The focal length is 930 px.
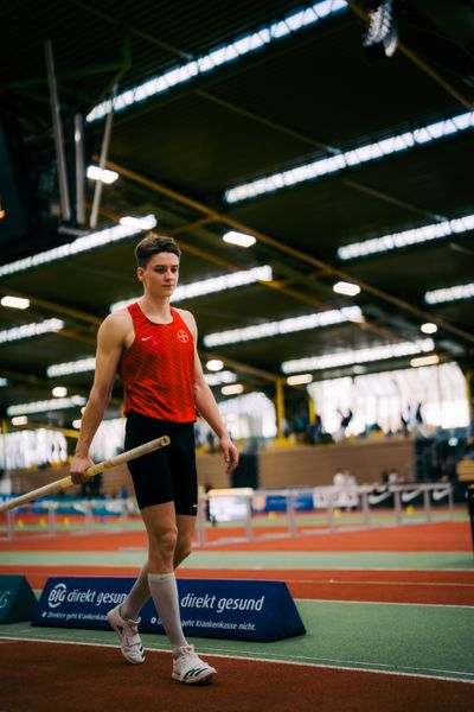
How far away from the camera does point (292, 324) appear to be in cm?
3931

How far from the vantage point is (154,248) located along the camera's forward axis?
480 cm

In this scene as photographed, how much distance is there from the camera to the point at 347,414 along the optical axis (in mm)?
44156

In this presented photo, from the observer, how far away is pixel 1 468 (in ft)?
195

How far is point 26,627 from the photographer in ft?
22.3

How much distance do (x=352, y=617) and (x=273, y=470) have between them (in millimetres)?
38431

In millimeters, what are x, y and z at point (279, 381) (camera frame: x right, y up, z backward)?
(2217, -1342, -48750)

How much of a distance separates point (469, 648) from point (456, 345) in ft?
122

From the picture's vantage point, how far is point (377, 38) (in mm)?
11477

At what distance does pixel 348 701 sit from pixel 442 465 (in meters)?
33.5

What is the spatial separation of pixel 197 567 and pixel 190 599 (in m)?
6.56

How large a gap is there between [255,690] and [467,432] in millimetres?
34358

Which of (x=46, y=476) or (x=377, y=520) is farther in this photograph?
(x=46, y=476)

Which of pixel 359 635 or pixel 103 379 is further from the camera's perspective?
pixel 359 635

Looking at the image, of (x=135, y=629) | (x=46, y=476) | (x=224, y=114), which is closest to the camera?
(x=135, y=629)

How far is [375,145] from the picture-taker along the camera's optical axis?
2170cm

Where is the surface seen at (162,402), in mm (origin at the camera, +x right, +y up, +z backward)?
(-372, -235, -4648)

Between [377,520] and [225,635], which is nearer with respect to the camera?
[225,635]

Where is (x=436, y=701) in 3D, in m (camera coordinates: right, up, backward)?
(0.83, -1.43, -3.83)

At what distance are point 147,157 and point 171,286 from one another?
1824 centimetres

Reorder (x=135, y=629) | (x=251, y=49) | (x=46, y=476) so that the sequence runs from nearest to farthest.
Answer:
(x=135, y=629), (x=251, y=49), (x=46, y=476)

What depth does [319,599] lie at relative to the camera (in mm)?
7738

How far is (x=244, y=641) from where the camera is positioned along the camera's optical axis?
569 cm
